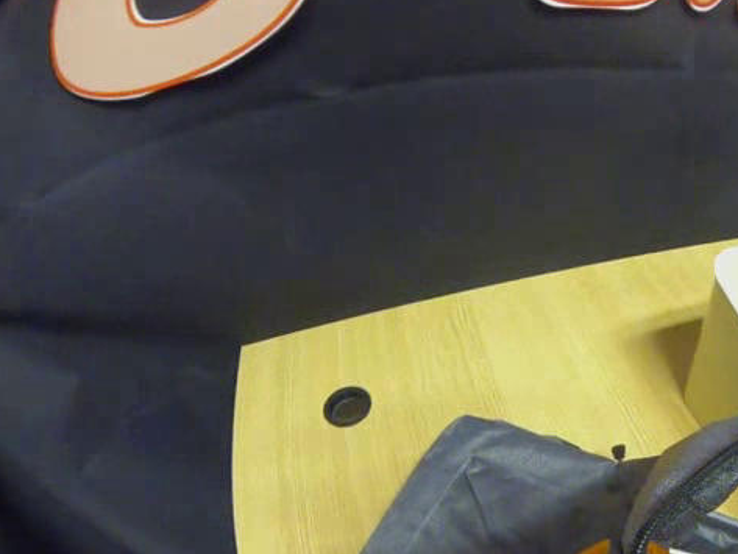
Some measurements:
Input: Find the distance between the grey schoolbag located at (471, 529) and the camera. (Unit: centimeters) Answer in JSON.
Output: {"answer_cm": 35.1}
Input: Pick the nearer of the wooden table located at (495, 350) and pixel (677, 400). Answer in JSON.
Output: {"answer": "pixel (677, 400)"}
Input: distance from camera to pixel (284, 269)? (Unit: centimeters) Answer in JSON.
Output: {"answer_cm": 57.2}
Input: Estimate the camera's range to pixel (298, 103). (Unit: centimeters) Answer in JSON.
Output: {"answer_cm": 42.9}
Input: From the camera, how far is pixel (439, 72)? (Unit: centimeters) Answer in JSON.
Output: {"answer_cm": 41.4}
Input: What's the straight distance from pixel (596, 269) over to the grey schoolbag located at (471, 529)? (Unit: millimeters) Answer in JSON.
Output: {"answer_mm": 426}
